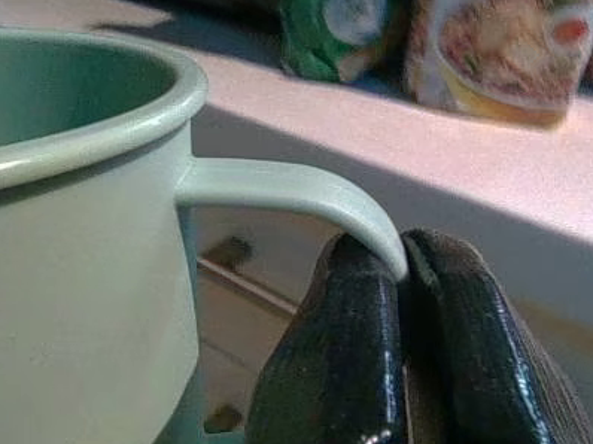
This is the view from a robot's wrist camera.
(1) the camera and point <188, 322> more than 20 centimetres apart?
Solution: Nope.
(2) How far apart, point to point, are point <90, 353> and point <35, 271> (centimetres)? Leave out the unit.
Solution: 1.6
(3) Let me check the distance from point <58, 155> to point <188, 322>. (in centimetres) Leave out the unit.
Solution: 4.6
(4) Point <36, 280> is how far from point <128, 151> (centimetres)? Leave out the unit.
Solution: 1.9
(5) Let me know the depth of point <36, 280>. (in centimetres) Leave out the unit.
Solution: 7.5
